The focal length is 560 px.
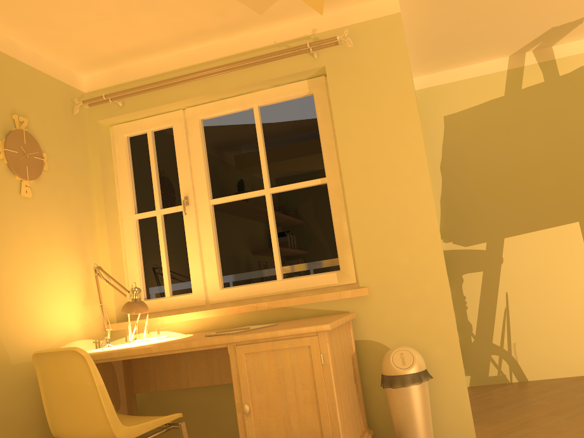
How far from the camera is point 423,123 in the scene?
4390mm

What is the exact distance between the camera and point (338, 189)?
3.22m

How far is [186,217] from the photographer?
11.4 ft

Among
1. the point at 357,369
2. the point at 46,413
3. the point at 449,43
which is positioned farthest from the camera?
the point at 449,43

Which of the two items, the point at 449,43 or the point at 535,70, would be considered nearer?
the point at 449,43

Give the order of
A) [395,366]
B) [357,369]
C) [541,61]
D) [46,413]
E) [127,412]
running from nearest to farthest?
[46,413] < [395,366] < [357,369] < [127,412] < [541,61]

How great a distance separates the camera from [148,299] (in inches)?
138

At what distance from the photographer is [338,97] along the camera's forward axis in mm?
3138

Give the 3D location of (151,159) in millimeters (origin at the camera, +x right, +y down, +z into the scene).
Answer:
(-886, -377, 3571)

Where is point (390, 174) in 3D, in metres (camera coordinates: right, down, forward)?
(0.53, -0.24, 3.02)

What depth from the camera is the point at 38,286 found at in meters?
2.88

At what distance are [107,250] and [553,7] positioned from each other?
3.17 m

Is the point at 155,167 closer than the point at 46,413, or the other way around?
the point at 46,413

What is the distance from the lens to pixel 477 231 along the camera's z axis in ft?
13.8

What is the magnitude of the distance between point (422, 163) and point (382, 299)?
2.48 ft

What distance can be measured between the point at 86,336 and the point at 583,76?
383cm

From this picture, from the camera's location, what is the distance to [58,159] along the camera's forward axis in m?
3.21

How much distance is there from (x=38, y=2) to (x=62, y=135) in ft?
2.67

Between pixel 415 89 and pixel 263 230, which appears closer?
pixel 263 230

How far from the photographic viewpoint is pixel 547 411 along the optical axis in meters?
3.17

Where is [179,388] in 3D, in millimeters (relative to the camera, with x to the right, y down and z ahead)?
(-633, 953, 3160)

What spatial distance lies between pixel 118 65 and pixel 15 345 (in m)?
1.76

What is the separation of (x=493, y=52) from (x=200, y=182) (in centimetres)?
238
